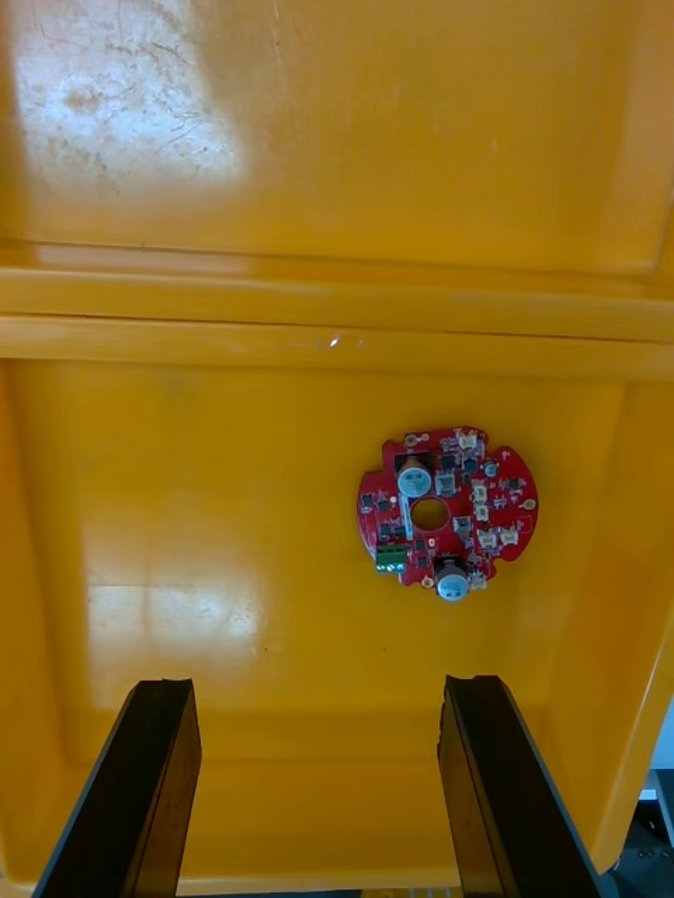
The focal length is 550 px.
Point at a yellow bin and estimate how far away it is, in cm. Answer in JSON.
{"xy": [211, 282], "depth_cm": 18.5}
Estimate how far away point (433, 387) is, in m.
0.268
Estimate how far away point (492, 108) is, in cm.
22.8
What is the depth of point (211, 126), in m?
0.224
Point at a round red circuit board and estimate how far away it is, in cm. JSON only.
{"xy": [448, 512], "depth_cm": 28.2}
